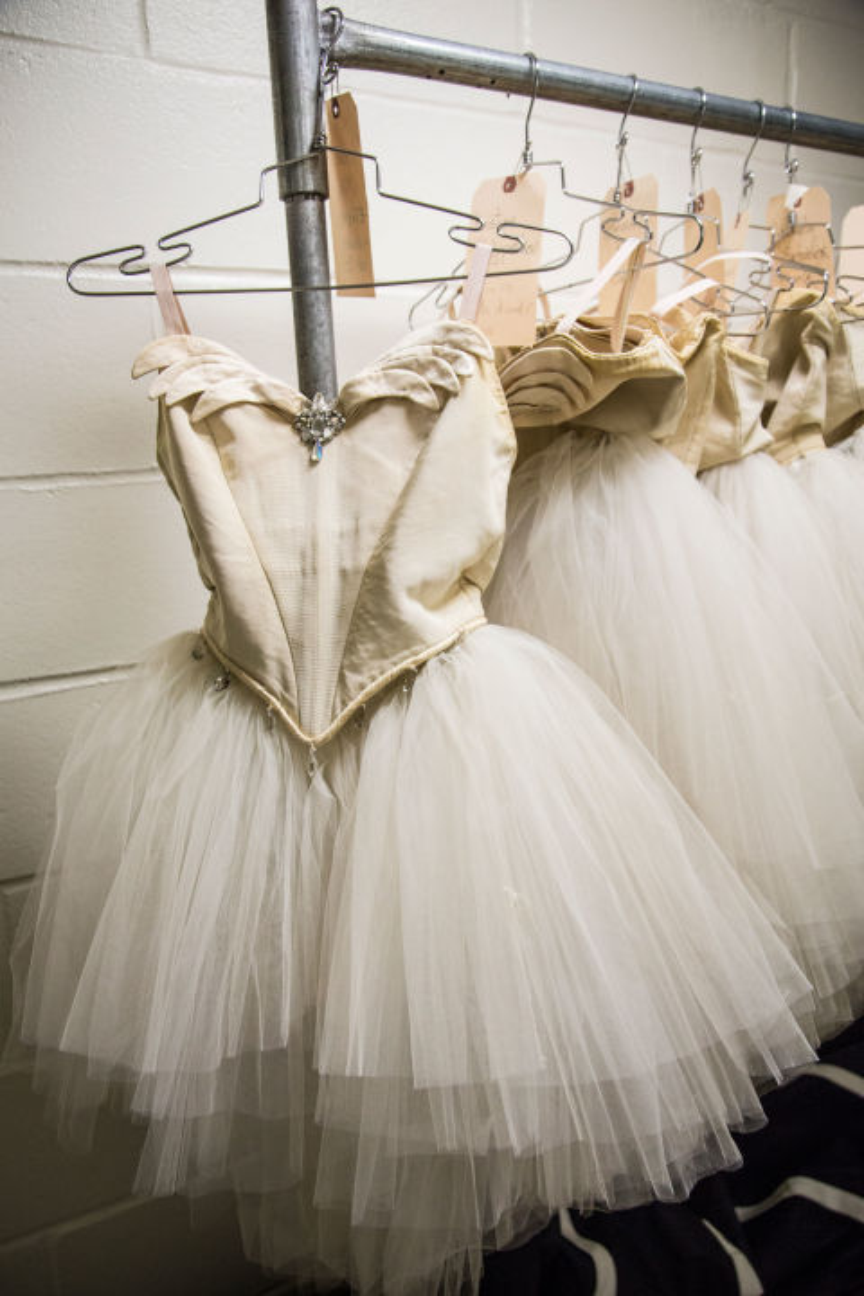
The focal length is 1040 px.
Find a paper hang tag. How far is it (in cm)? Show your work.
Position in the image: (348, 200)
Opposite edges: (341, 94), (355, 296)
Size in the image = √((355 - 341)² + (296 - 94)²) = 202 px
True size ≈ 16.2 cm
Distance = focal length × true size / size in the image = 1040 × 16.2 / 202 = 83.4 cm
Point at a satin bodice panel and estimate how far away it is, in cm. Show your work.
Position in the image: (335, 517)
Opposite edges: (310, 740), (360, 373)
Size in the image = √((360 - 310)² + (740 - 373)²) = 370 px
True size ≈ 28.9 cm
Distance = focal length × true size / size in the image = 1040 × 28.9 / 370 = 81.2 cm
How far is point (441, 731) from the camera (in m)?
0.767
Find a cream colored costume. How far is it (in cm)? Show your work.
Position in the image: (384, 863)
Opposite edges: (240, 359), (477, 1280)
Size in the image = √((477 - 240)² + (1280 - 359)²) = 951 px
True size ≈ 69.8 cm
Distance = focal length × true size / size in the image = 1040 × 69.8 / 951 = 76.3 cm
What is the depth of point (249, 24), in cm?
103.6
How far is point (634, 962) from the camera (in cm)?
71.9
